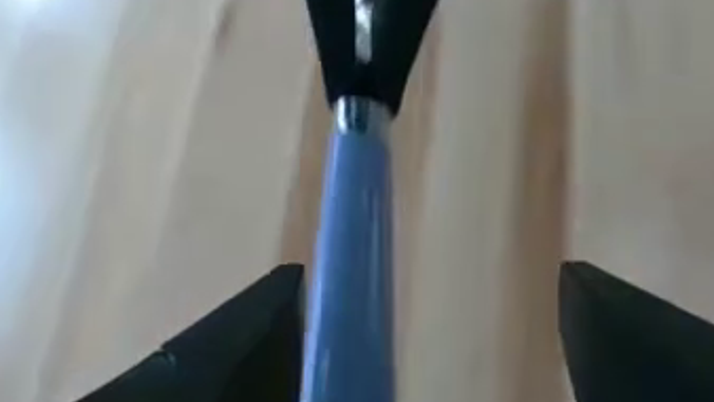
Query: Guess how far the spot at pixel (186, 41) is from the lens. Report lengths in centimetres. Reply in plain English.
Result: The photo places the spot at pixel (186, 41) at a depth of 26.4 cm.
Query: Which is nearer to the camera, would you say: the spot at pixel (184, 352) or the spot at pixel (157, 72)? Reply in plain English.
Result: In the comparison between the spot at pixel (184, 352) and the spot at pixel (157, 72), the closer to the camera is the spot at pixel (184, 352).
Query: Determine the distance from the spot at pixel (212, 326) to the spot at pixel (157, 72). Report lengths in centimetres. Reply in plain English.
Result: The real-world distance between the spot at pixel (212, 326) and the spot at pixel (157, 72) is approximately 19.9 cm.
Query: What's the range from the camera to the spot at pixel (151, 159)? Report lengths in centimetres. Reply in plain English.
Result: The distance from the camera to the spot at pixel (151, 159) comes out to 24.4 cm.
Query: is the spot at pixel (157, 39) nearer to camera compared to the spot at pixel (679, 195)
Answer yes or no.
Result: No.
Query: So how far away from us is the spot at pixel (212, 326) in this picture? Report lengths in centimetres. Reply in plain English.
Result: From the lens, the spot at pixel (212, 326) is about 8.2 cm away.
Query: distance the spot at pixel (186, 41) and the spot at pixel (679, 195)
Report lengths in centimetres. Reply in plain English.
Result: The spot at pixel (186, 41) and the spot at pixel (679, 195) are 18.3 cm apart.
